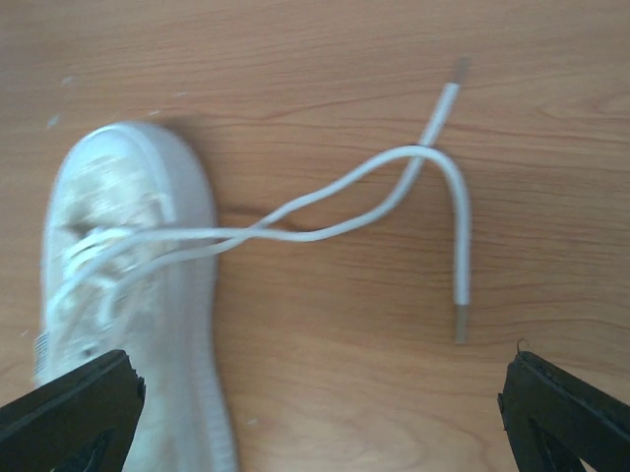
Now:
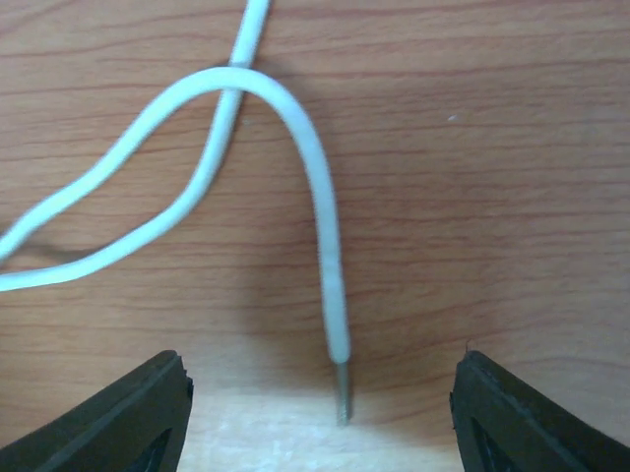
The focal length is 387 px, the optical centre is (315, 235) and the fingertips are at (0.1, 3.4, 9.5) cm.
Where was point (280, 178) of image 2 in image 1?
[436, 205]
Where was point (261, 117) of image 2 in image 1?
[430, 173]
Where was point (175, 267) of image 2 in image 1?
[368, 244]
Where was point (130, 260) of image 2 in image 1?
[343, 236]
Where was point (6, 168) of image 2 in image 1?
[274, 179]
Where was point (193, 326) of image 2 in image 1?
[372, 278]
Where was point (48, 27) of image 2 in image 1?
[313, 114]
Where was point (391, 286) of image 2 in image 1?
[494, 269]
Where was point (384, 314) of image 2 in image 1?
[489, 283]
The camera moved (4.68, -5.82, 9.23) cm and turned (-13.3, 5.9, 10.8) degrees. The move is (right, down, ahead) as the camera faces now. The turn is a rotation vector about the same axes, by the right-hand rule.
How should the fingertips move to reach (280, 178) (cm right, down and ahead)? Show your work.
In image 1: (436, 205)
Lens distortion: small
With the camera's turn undone = (436, 205) rotated by (13.3, -5.9, -10.8) degrees = (382, 94)
Disparity in x = 382 − 280 = 102 px
Pixels from centre = 382 − 315 = 67 px
Depth = (focal length × move right − pixels from centre × move ahead) ÷ disparity = (387 × 4.68 − 67 × 9.23) ÷ 102 = (1811.16 − 618.41) ÷ 102 = 1192.75 ÷ 102 = 11.7 cm
Right of the camera = (x − centre x) × depth ÷ focal length = (280 − 315) × 11.7 ÷ 387 = -1.1 cm
Down from the camera = (y − centre y) × depth ÷ focal length = (178 − 235) × 11.7 ÷ 387 = -1.7 cm
Offset = (right, down, depth) − fingertips = (-1.1, -1.7, 11.7) − (0.1, 3.4, 9.5) = (-1.2, -5.1, 2.2) cm
Between the fingers? no
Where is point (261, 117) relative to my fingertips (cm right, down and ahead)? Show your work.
In image 1: (430, 173)
Lens distortion: small
With the camera's turn undone = (430, 173) rotated by (13.3, -5.9, -10.8) degrees = (372, 60)
Disparity in x = 372 − 261 = 111 px
Pixels from centre = 372 − 315 = 57 px
Depth = (focal length × move right − pixels from centre × move ahead) ÷ disparity = (387 × 4.68 − 57 × 9.23) ÷ 111 = (1811.16 − 526.11) ÷ 111 = 1285.05 ÷ 111 = 11.6 cm
Right of the camera = (x − centre x) × depth ÷ focal length = (261 − 315) × 11.6 ÷ 387 = -1.6 cm
Down from the camera = (y − centre y) × depth ÷ focal length = (117 − 235) × 11.6 ÷ 387 = -3.5 cm
Offset = (right, down, depth) − fingertips = (-1.6, -3.5, 11.6) − (0.1, 3.4, 9.5) = (-1.7, -6.9, 2.1) cm
Between the fingers? no
